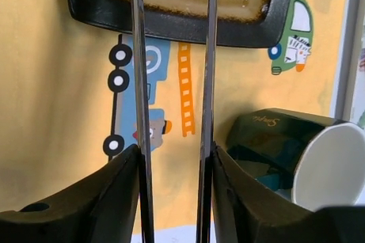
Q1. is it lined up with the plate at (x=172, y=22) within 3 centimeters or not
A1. Yes

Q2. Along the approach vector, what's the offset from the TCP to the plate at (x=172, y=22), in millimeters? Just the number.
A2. 135

